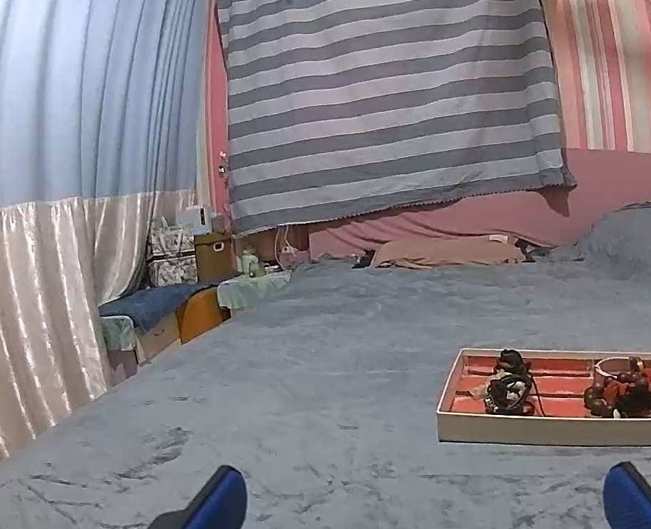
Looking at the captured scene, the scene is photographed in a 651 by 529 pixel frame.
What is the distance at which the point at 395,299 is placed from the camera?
121.4 cm

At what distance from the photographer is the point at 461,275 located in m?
1.489

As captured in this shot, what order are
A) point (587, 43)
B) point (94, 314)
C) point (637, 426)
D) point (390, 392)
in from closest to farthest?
point (637, 426), point (390, 392), point (94, 314), point (587, 43)

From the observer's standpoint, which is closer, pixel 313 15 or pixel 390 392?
pixel 390 392

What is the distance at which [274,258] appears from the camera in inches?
96.40

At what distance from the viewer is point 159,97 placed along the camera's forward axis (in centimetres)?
221.6

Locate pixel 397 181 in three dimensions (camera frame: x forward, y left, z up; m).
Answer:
(2.124, -0.344, 0.415)

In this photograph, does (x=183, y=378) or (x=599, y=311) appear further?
(x=599, y=311)

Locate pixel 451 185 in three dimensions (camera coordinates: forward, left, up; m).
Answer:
(2.060, -0.600, 0.401)

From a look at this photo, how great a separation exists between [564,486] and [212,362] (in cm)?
68.2

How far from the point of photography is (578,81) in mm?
1941

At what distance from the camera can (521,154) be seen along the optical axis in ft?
6.409

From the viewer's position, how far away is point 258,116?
2.296m

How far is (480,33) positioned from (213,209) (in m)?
1.781

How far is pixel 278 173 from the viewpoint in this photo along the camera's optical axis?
2.288 m

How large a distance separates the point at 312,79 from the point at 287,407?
78.29 inches

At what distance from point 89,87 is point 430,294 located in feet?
5.914

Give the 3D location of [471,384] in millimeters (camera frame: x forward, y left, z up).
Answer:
(596, -212, -174)

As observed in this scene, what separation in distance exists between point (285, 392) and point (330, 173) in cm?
169.7

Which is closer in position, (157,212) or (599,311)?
(599,311)

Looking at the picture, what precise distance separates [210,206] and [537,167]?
6.082ft

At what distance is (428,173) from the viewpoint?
208.3cm

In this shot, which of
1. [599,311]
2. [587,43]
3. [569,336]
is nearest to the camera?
[569,336]
